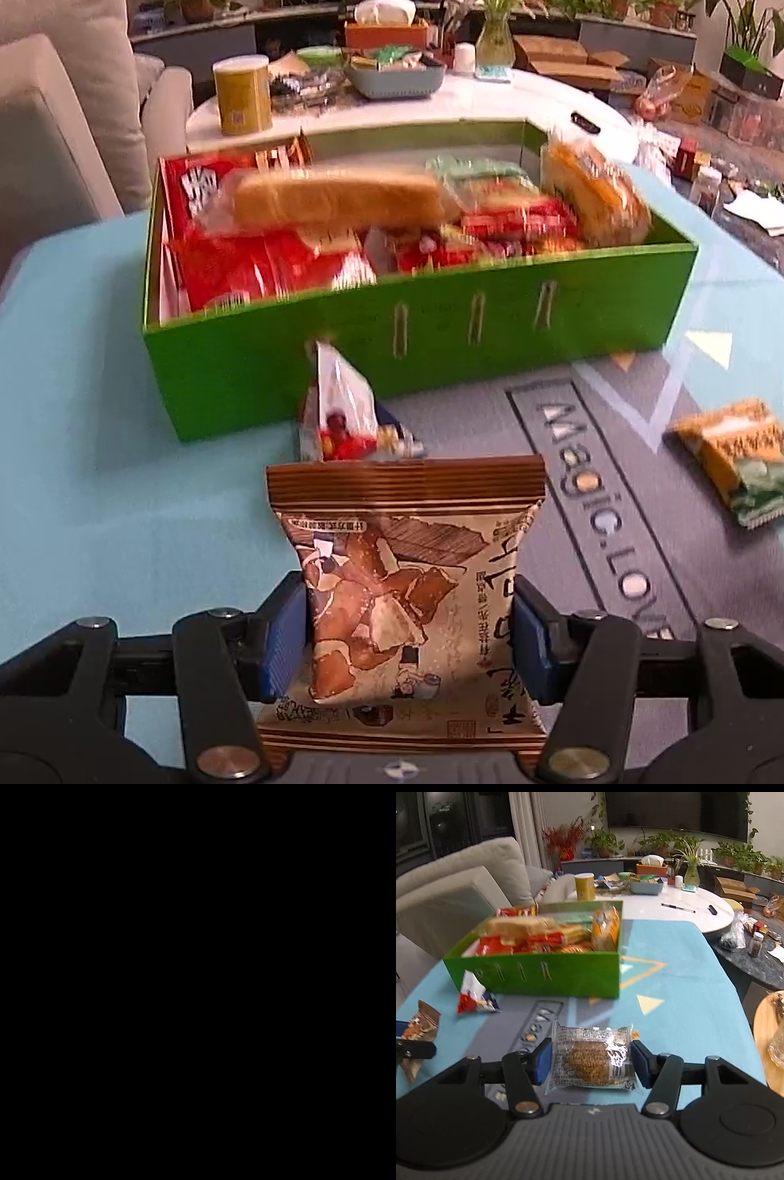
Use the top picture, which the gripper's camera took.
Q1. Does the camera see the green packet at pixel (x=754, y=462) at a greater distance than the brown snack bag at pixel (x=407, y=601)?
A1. Yes.

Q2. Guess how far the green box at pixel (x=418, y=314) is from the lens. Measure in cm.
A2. 26.2 cm.

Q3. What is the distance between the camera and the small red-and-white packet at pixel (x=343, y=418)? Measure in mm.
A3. 238 mm.

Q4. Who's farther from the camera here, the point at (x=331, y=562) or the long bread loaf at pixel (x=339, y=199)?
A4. The long bread loaf at pixel (x=339, y=199).

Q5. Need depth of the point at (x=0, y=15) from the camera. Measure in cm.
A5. 34.2 cm.

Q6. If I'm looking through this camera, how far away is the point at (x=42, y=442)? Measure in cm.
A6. 27.1 cm.

